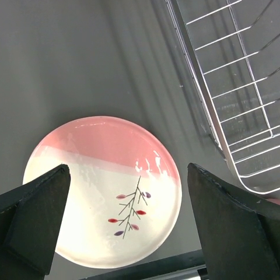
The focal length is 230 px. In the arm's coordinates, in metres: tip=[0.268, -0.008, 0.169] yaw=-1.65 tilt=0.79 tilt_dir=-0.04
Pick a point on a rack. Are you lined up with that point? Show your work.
Rack: pixel (251, 87)
Going straight down, the gripper lands at: (132, 145)
Gap right in the image ≈ 0.150 m
Gap up in the image ≈ 0.074 m
Image right, in the arm's axes = (cos(yaw), sin(yaw)) = (cos(-1.65), sin(-1.65)) = (-0.079, -0.997)
Image up, in the arm's axes = (-sin(yaw), cos(yaw)) = (0.997, -0.079)
Move = gap right × image right + gap up × image up = 0.150 × (-0.079, -0.997) + 0.074 × (0.997, -0.079) = (0.062, -0.155) m
New position = tip + move = (0.268, -0.008) + (0.062, -0.155) = (0.330, -0.163) m
Distance to move = √(0.062² + (-0.155)²) = 0.167 m
Lined up (within 0.02 m)? 0.167 ≥ 0.02, so no
